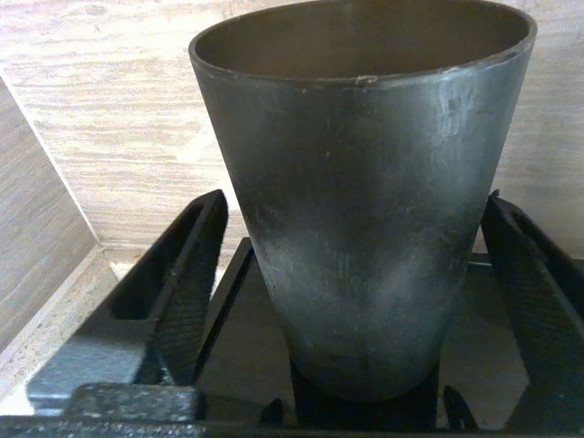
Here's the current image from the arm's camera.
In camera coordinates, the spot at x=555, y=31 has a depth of 5.4 inches.
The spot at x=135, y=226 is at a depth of 9.8 inches.
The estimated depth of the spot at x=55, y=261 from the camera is 9.2 inches.
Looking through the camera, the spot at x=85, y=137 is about 8.5 inches away.
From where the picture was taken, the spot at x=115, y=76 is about 7.5 inches away.
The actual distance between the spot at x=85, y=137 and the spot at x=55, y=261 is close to 2.9 inches.
